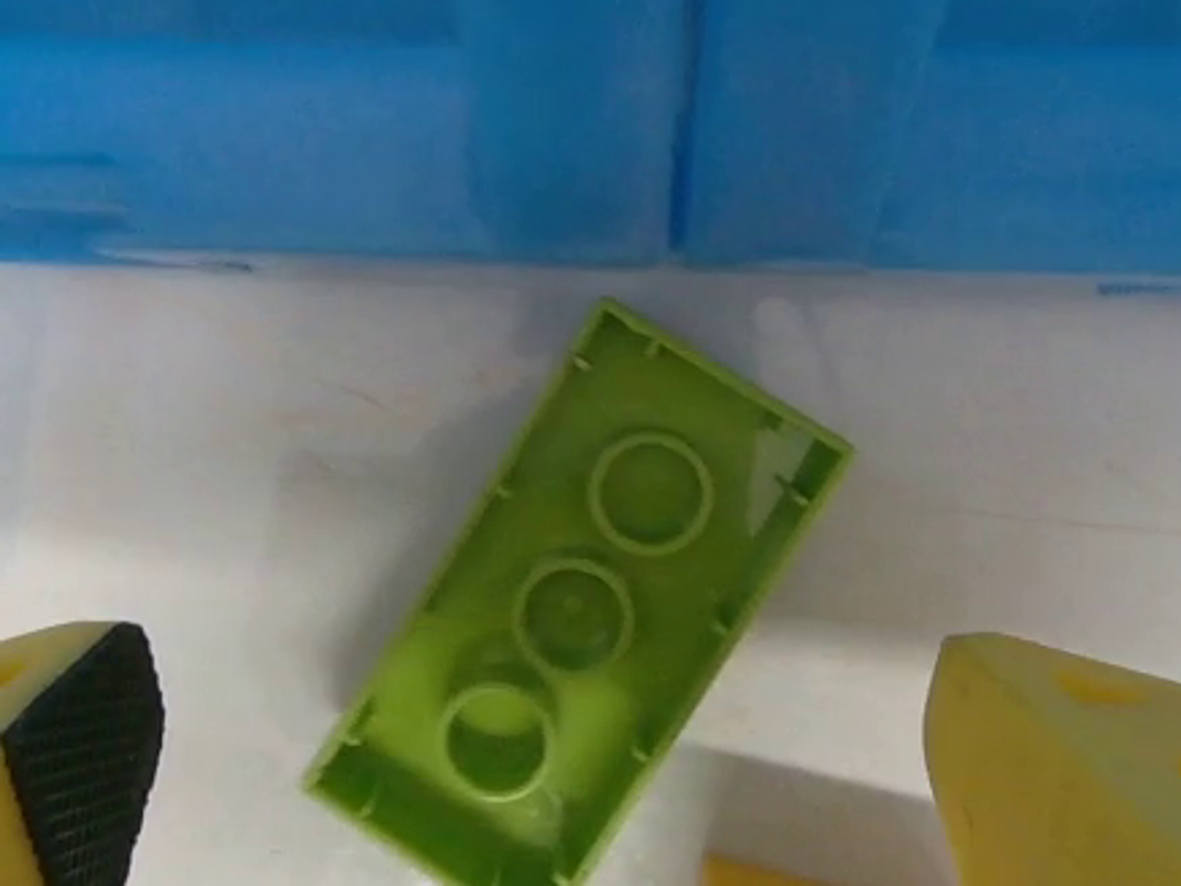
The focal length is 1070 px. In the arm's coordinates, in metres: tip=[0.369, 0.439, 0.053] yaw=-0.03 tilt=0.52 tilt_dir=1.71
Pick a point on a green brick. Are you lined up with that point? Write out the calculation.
Green brick: at (628, 538)
Where the gripper would land: (558, 614)
Gap right in the picture ≈ 0.007 m
Gap up in the picture ≈ 0.008 m
Picture right, in the arm's axes = (cos(yaw), sin(yaw)) = (cos(-0.03), sin(-0.03)) = (1.000, -0.030)
Picture up, in the arm's axes = (-sin(yaw), cos(yaw)) = (0.030, 1.000)
Move = gap right × picture right + gap up × picture up = 0.007 × (1.000, -0.030) + 0.008 × (0.030, 1.000) = (0.007, 0.008) m
Goal = tip + move = (0.369, 0.439) + (0.007, 0.008) = (0.376, 0.447) m
Length of the move = √(0.007² + 0.008²) = 0.011 m
Lined up (within 0.02 m)? 0.011 < 0.02, so yes
